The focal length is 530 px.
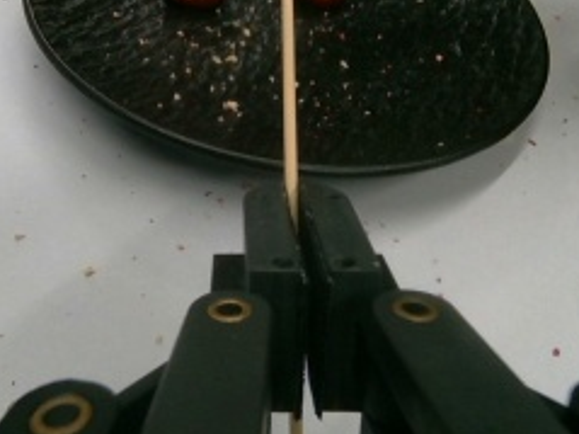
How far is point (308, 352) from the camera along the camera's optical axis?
8.3 centimetres

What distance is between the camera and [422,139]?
0.17 m

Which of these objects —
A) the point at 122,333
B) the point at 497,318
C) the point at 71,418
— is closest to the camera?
the point at 71,418

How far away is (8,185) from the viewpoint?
15.6 centimetres

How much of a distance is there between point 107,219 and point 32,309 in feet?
0.11

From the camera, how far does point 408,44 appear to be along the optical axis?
220 millimetres

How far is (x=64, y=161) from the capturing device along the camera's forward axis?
16.5 centimetres

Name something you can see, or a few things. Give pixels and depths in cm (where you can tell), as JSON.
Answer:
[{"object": "plate", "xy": [403, 88], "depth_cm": 19.9}, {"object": "skewer", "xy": [289, 49]}]

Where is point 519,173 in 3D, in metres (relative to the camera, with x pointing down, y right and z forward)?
(-0.016, 0.083, 0.200)

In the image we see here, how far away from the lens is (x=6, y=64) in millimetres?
186

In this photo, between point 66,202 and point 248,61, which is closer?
point 66,202

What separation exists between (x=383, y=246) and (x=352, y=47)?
0.09m

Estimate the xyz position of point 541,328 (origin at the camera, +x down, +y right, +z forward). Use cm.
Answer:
(3.2, 7.3, 16.3)

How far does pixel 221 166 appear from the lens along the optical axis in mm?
176

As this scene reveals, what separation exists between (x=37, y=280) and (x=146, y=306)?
1.23 inches

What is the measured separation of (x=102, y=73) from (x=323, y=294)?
4.85 inches

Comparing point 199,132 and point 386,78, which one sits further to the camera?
point 386,78

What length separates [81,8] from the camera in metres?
0.19
